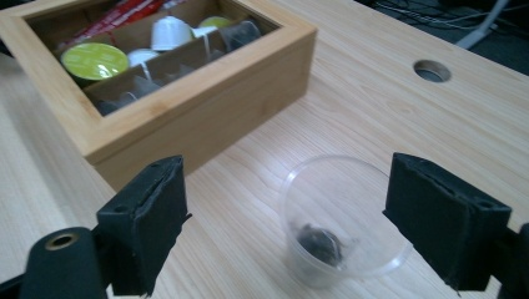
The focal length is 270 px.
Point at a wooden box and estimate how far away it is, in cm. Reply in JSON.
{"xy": [190, 118], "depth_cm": 21.6}
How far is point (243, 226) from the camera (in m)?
0.233
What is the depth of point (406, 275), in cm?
21.3
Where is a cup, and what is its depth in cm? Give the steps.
Location: (171, 30)
Endpoints: (152, 33), (191, 33)
Size in the image = 191 − 152 = 39 px
Physical size ≈ 4.0 cm
Distance from the camera = focal length × physical size ÷ size in the image = 270 × 4.0 ÷ 39 = 27.7 cm
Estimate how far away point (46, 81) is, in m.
0.207
